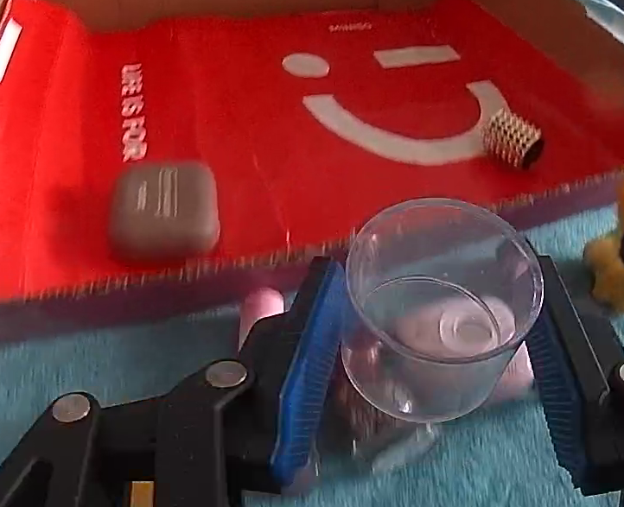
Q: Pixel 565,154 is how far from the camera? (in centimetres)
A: 28.8
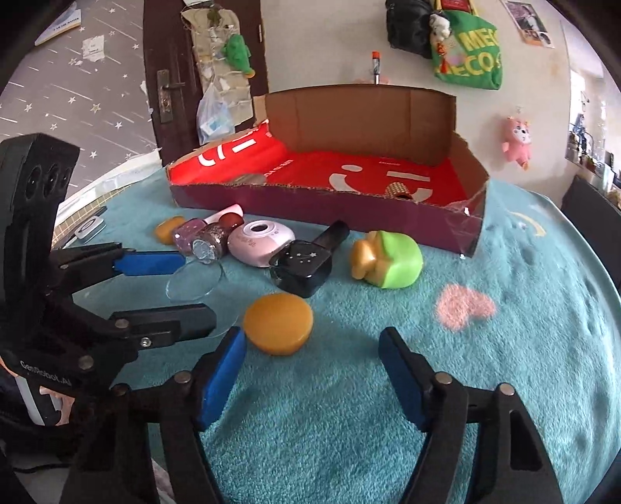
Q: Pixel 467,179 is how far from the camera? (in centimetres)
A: 18.5
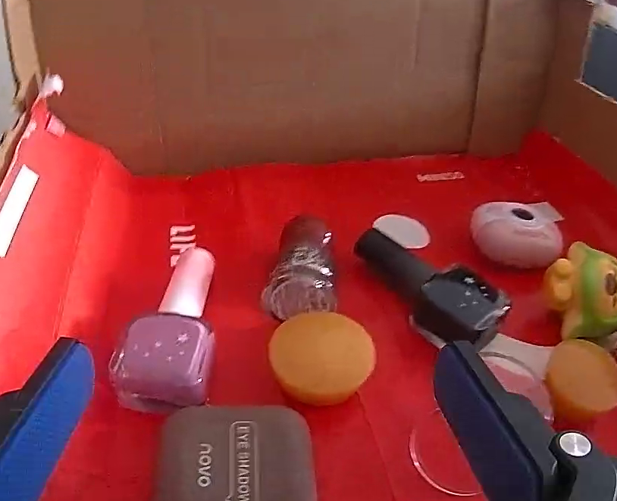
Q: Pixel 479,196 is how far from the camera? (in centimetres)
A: 29.3
